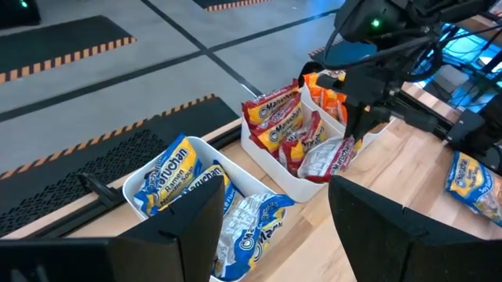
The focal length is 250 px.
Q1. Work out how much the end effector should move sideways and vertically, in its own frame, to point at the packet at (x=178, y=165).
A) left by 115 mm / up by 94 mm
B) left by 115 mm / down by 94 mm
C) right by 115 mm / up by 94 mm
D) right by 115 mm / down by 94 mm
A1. B

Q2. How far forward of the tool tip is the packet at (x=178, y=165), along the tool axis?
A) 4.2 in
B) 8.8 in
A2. B

